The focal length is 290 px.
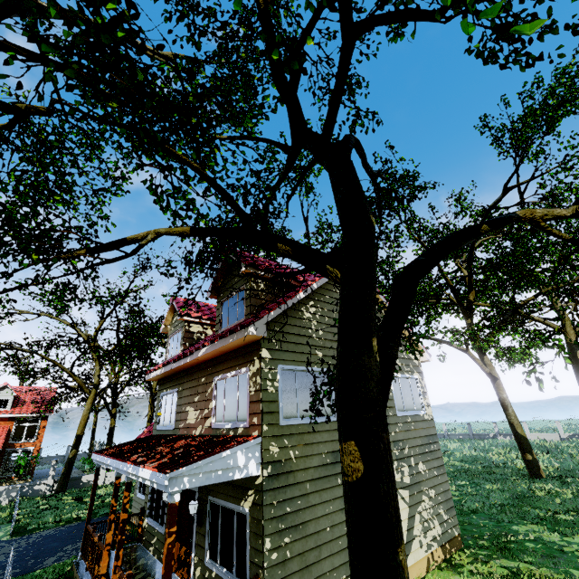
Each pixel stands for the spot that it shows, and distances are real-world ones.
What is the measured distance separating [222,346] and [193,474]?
3113mm

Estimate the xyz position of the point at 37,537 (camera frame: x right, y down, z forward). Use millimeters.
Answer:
(-11226, 11064, 12898)

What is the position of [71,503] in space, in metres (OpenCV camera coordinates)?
(-13.38, 13.15, 17.80)

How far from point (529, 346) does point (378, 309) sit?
32968 millimetres

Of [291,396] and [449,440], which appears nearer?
[291,396]

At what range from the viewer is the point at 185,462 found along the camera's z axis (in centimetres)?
552

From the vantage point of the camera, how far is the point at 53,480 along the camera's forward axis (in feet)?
70.2

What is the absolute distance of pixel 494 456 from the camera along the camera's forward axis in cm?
2473

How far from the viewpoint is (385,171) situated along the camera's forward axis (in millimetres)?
9742

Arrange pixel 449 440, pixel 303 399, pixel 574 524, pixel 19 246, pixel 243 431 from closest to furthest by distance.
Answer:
pixel 19 246
pixel 243 431
pixel 303 399
pixel 574 524
pixel 449 440

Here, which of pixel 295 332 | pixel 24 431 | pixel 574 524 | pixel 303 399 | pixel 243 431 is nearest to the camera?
pixel 243 431

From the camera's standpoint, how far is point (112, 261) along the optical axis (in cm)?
507

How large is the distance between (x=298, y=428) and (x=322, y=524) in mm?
2097

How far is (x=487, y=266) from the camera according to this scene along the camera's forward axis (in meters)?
21.2

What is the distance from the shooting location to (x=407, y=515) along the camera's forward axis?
8477mm

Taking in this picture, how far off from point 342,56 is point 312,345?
21.7 feet

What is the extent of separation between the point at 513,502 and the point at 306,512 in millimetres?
13365

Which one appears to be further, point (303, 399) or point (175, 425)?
point (175, 425)

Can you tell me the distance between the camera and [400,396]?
10406 mm

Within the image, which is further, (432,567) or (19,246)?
(432,567)

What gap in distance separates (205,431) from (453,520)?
8899mm

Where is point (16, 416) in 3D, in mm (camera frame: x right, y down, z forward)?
(-28943, 13487, 30719)

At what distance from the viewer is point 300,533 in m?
6.23
